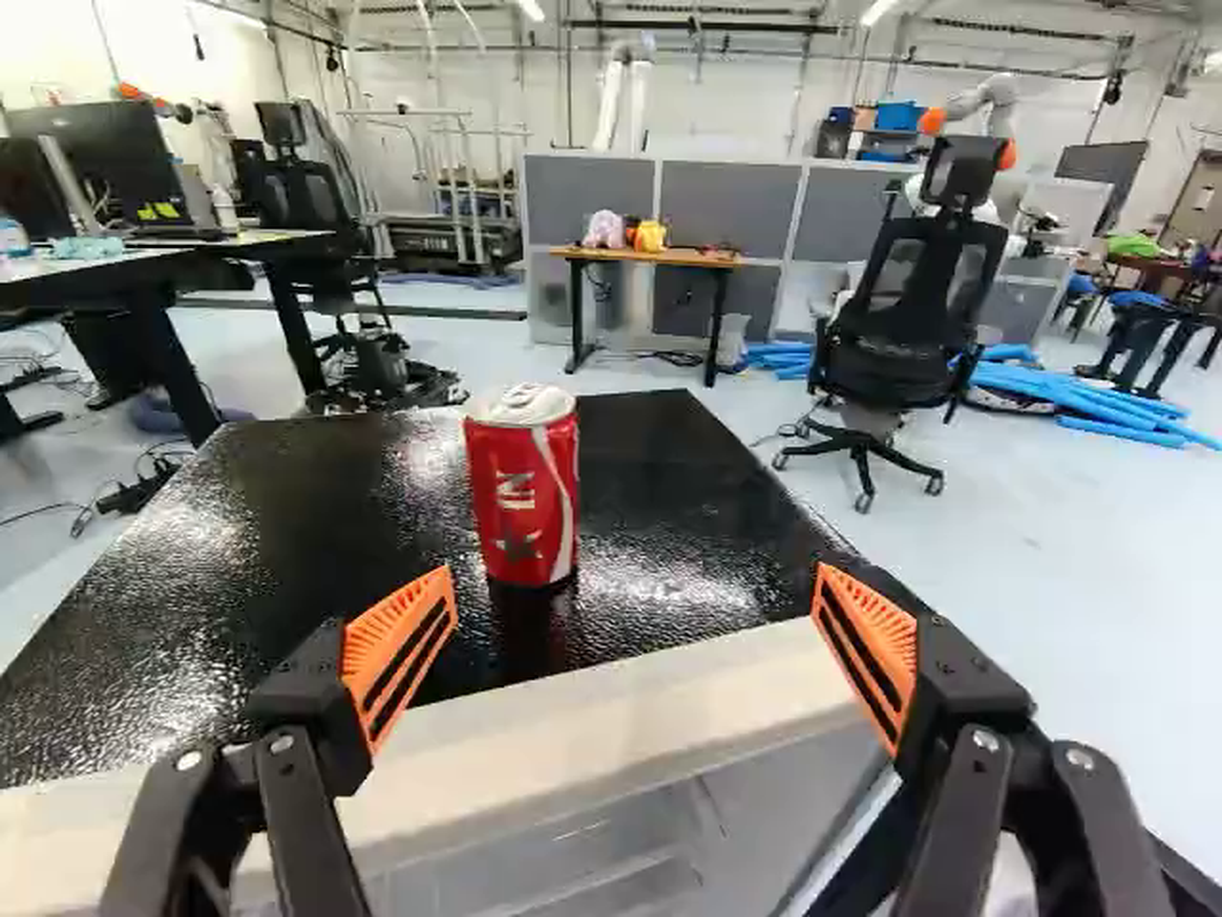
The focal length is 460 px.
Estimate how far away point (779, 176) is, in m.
2.654
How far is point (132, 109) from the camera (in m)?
1.422
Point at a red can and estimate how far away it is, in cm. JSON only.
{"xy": [520, 428], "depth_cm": 21.3}
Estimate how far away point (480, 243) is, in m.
4.881
